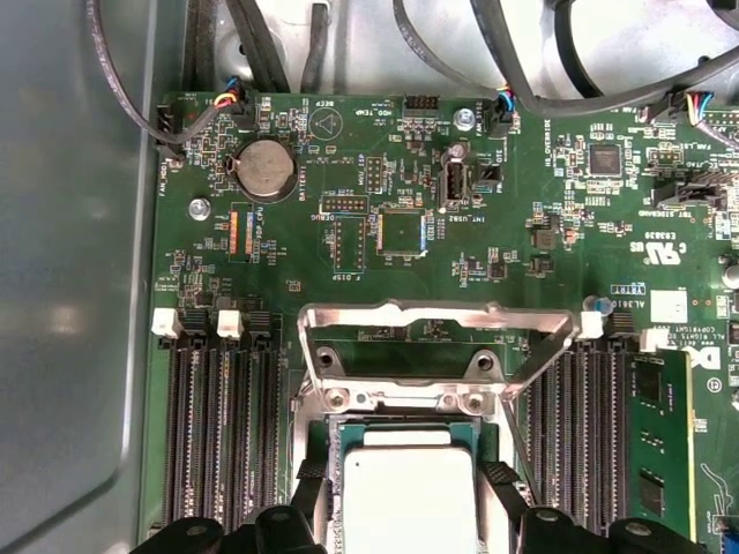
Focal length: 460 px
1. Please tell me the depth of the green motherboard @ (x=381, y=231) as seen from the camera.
16.3 cm.
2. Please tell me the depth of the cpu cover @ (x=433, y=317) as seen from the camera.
16.2 cm.
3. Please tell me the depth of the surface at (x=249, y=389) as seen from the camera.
15.7 cm.
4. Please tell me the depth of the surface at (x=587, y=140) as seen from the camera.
16.6 cm.
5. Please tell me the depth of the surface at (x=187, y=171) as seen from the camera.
16.4 cm.
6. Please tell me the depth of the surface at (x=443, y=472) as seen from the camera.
14.4 cm.
